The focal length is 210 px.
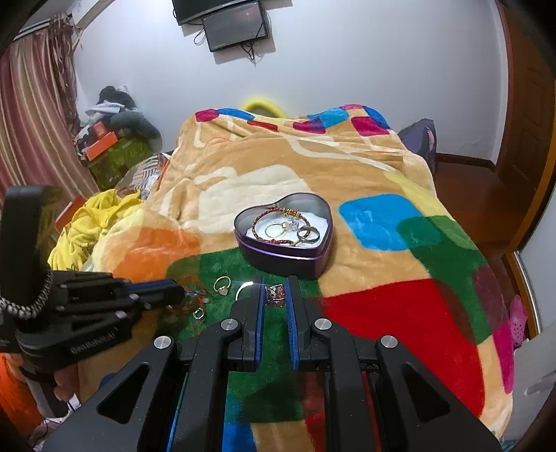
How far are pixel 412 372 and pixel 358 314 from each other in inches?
4.01

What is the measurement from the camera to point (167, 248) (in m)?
0.24

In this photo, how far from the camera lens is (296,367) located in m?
0.07

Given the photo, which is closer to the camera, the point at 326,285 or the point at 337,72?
the point at 326,285

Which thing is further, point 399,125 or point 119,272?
point 399,125

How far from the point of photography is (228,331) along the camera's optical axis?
0.239 ft

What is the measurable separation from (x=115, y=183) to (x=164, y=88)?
0.85 meters

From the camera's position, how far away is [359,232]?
218 millimetres

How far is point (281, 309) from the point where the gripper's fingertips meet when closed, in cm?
4.8

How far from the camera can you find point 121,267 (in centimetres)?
19.8

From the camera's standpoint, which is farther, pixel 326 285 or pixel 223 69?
pixel 223 69

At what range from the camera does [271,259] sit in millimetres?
185

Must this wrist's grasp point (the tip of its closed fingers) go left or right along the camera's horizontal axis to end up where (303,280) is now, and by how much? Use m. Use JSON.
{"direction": "right", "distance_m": 0.027}

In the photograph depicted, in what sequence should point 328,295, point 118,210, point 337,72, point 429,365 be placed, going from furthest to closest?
point 337,72 > point 118,210 > point 328,295 > point 429,365

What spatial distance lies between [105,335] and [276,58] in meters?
1.51

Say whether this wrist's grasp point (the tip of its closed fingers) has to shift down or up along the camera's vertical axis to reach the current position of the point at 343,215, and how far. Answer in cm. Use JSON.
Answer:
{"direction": "up", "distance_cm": 5.5}

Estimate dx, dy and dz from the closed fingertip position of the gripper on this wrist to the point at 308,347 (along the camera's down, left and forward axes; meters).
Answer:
(0.007, -0.012, -0.059)

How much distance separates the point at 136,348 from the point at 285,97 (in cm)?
149.6

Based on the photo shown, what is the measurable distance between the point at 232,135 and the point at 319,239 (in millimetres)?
558

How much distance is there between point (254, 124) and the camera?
64.8 cm

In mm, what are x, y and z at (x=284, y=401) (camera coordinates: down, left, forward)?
(113, -9, 109)

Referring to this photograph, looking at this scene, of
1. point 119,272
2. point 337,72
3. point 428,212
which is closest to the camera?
point 119,272

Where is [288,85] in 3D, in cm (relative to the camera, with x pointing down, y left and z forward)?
(-95.0, -11.2, 117.2)

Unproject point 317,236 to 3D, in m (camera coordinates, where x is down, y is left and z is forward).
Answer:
(0.006, -0.042, 0.193)

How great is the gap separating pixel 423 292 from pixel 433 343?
0.153 feet

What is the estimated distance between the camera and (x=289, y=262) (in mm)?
179

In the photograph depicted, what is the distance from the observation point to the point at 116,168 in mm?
1287
